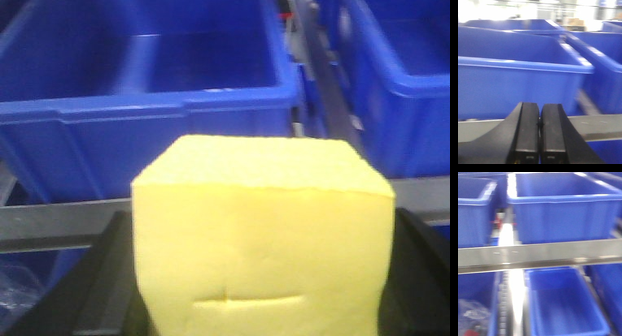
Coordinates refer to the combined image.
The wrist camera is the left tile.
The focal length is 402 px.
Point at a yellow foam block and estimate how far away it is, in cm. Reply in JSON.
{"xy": [262, 231], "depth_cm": 8.2}
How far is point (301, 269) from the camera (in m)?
0.09
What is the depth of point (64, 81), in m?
0.64
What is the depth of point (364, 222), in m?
0.08
